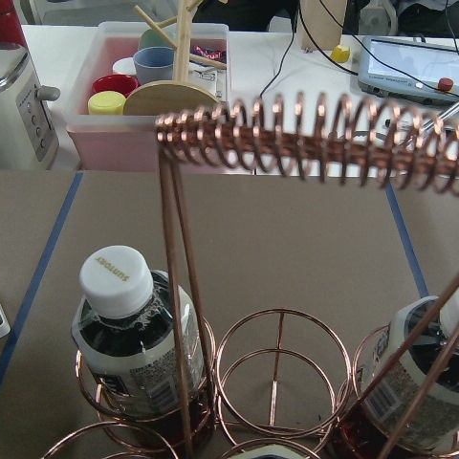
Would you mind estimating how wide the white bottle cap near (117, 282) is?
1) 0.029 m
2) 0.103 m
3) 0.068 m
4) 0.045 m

1

